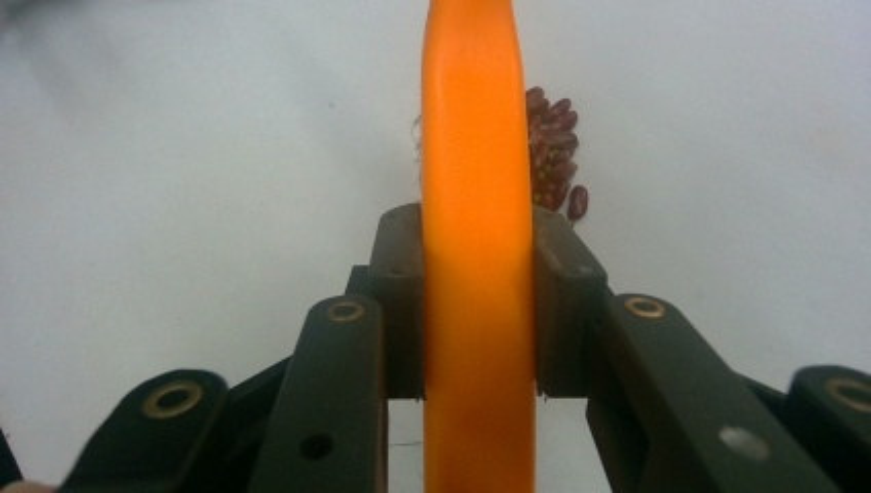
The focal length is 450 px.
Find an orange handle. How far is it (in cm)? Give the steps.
Location: (479, 407)
Endpoints: (423, 247), (530, 245)
Span in the image = sqrt((530 - 423)^2 + (247 - 245)^2) = 107 px
Actual span ≈ 2.1 cm
Distance = focal length * actual span / span in the image = 450 * 2.1 / 107 = 8.8 cm
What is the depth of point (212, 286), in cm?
20.8
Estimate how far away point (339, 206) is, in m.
0.21
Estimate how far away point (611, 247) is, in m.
0.19
